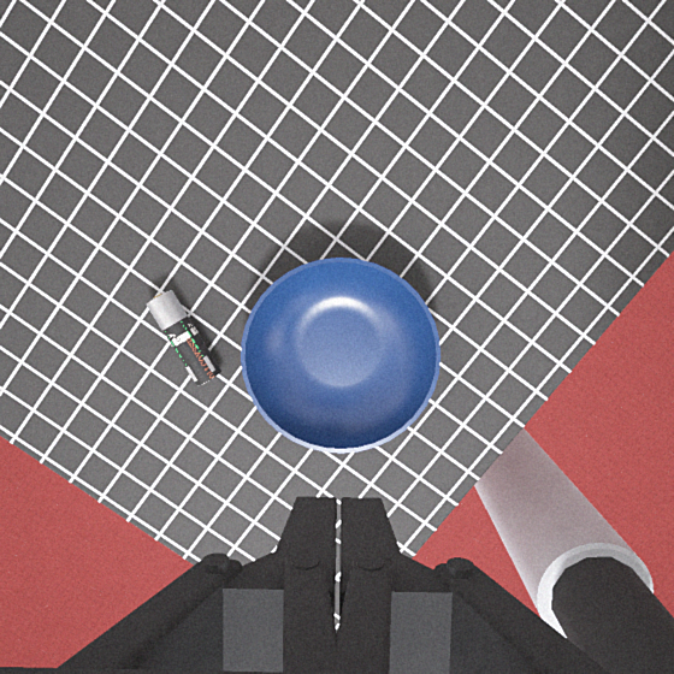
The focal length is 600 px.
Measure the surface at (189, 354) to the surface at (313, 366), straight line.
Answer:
~9 cm
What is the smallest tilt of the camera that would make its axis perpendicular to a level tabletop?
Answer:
~11 deg
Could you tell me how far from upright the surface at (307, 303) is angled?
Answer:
~60 deg
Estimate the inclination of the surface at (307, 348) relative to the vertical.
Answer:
~90 deg
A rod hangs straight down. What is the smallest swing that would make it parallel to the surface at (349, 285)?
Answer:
~52 deg
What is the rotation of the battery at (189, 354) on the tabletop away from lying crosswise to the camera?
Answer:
~61 deg
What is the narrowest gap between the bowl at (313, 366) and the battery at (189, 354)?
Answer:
~3 cm
